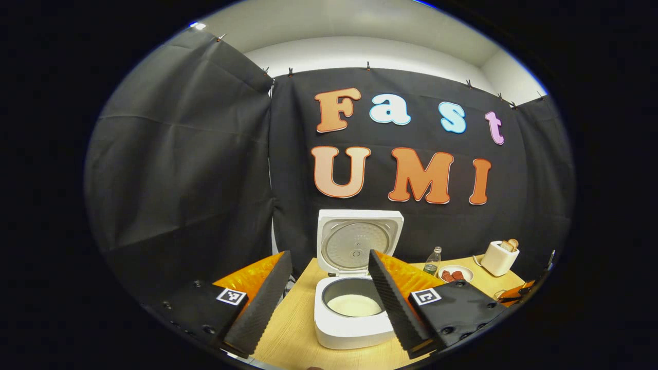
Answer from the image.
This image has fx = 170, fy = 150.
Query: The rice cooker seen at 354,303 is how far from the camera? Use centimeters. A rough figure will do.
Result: 41
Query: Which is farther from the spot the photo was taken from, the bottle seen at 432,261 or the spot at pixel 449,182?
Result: spot at pixel 449,182
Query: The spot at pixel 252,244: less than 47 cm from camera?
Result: no
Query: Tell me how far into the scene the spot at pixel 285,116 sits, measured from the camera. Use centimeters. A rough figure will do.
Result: 97
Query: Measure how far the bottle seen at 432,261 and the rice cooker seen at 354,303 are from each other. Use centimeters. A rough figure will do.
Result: 35
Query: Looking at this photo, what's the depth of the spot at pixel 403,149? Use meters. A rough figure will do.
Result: 0.79
